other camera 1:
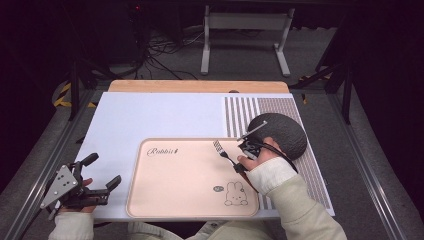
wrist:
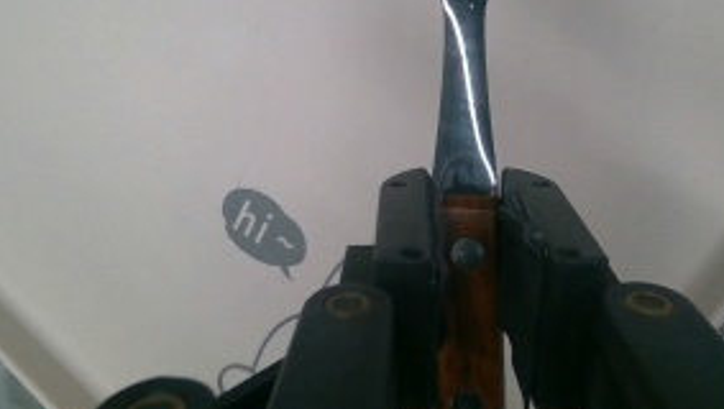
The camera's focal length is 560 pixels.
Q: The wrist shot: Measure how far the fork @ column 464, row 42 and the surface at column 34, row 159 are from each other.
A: Close to 17.5 cm.
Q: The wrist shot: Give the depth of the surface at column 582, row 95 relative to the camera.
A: Roughly 14.8 cm from the viewpoint.
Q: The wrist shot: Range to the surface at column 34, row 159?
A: The surface at column 34, row 159 sits about 20.7 cm away.
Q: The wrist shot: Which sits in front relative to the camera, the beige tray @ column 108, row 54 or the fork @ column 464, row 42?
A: The fork, it seems.
